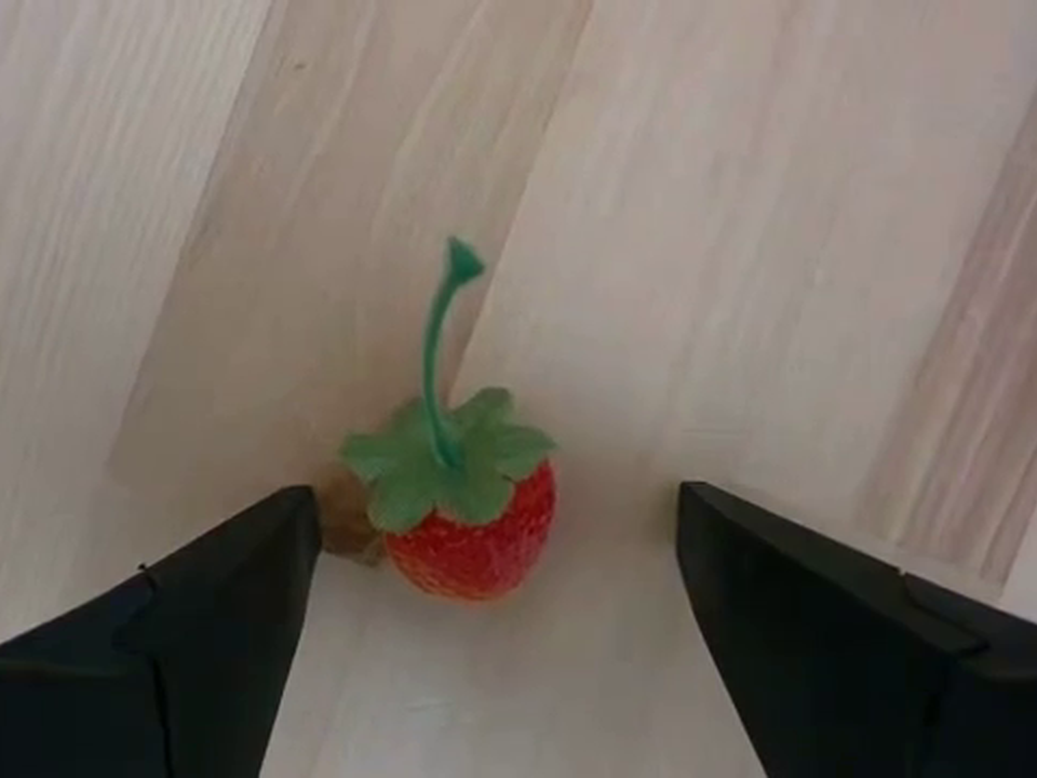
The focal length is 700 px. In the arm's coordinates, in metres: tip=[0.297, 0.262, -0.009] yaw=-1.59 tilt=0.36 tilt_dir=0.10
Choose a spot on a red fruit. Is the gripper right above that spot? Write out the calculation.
Red fruit: pixel (467, 562)
Going straight down, the gripper lands at: (492, 512)
Gap right in the picture ~ -0.004 m
Gap up in the picture ~ -0.003 m
Picture right, in the arm's axes = (cos(yaw), sin(yaw)) = (cos(-1.59), sin(-1.59)) = (-0.019, -1.000)
Picture up, in the arm's axes = (-sin(yaw), cos(yaw)) = (1.000, -0.019)
Move = gap right * picture right + gap up * picture up = -0.004 * (-0.019, -1.000) + (-0.003) * (1.000, -0.019) = (-0.003, 0.004) m
Target = tip + move = (0.297, 0.262) + (-0.003, 0.004) = (0.294, 0.266) m
Distance to move = sqrt((-0.003)**2 + 0.004**2) = 0.005 m
Lined up (within 0.02 m)? 0.005 < 0.02, so yes
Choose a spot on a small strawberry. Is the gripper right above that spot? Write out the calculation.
Small strawberry: pixel (452, 467)
Going straight down, the gripper lands at: (492, 512)
Gap right in the picture ~ -0.006 m
Gap up in the picture ~ 0.009 m
Picture right, in the arm's axes = (cos(yaw), sin(yaw)) = (cos(-1.59), sin(-1.59)) = (-0.019, -1.000)
Picture up, in the arm's axes = (-sin(yaw), cos(yaw)) = (1.000, -0.019)
Move = gap right * picture right + gap up * picture up = -0.006 * (-0.019, -1.000) + 0.009 * (1.000, -0.019) = (0.009, 0.006) m
Target = tip + move = (0.297, 0.262) + (0.009, 0.006) = (0.306, 0.268) m
Distance to move = sqrt(0.009**2 + 0.006**2) = 0.011 m
Lined up (within 0.02 m)? 0.011 < 0.02, so yes
